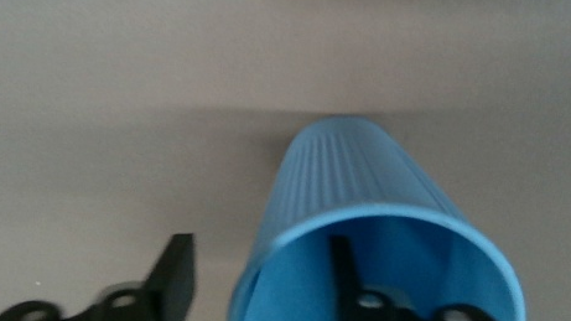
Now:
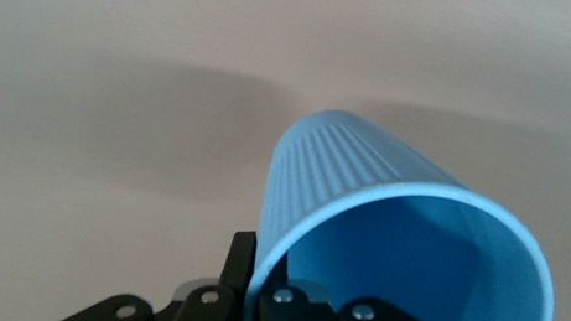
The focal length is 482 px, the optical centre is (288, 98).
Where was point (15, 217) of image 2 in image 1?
[205, 298]
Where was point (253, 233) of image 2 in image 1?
on the gripper
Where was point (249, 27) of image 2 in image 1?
[489, 22]
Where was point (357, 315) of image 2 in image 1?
on the gripper
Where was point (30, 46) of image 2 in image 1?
[198, 94]
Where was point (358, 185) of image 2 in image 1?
moved
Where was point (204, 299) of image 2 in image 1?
on the gripper
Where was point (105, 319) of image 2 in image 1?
on the gripper
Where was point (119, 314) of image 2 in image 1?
on the gripper
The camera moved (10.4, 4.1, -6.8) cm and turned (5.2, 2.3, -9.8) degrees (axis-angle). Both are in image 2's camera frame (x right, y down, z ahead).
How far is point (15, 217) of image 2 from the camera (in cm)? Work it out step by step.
Same point in image 1: (205, 298)
Lens distortion: small
Without the rotation = (205, 298) rotated by (-5.2, -2.3, 9.8) degrees = (143, 333)
Parallax in x = 143 - 15 = 128 px
Pixels from centre = 143 - 288 = -145 px
Depth = (focal length * move right - pixels from centre * move ahead) / parallax = (482 * 10.4 - (-145) * (-6.8)) / 128 = (5012.8 - 986) / 128 = 4026.8 / 128 = 31.5 cm
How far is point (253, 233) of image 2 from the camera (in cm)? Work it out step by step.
Same point in image 1: it moves with the camera, so can't triangulate
Depth ≈ 16.2 cm
